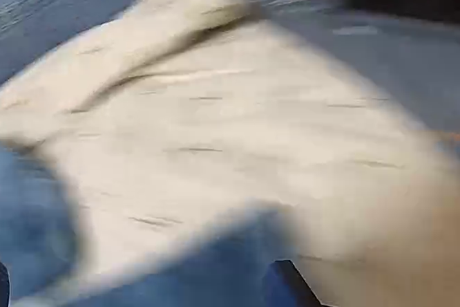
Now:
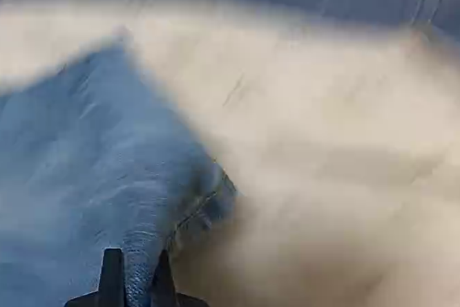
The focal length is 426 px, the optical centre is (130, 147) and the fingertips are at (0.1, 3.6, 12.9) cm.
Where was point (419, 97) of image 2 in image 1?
[144, 32]
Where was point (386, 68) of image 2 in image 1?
[119, 29]
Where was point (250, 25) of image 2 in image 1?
[46, 66]
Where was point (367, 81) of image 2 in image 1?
[101, 45]
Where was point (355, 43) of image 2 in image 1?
[102, 32]
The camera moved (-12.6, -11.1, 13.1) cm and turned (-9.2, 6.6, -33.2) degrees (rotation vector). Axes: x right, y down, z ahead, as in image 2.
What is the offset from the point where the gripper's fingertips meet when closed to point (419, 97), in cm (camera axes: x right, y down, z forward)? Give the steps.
Match in image 1: (144, 32)
Lens distortion: too large to triangulate
Depth ≈ 20.2 cm
Right of the camera ≈ 16.6 cm
Down from the camera ≈ -2.9 cm
Offset = (right, down, depth) - fingertips = (16.6, -2.9, 20.2) - (0.1, 3.6, 12.9) = (16.5, -6.5, 7.3) cm
Between the fingers? no
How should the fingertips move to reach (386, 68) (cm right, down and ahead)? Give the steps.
Match in image 1: (119, 29)
Lens distortion: too large to triangulate
Depth ≈ 21.6 cm
Right of the camera ≈ 15.2 cm
Down from the camera ≈ -4.7 cm
Offset = (right, down, depth) - fingertips = (15.2, -4.7, 21.6) - (0.1, 3.6, 12.9) = (15.1, -8.3, 8.7) cm
Between the fingers? no
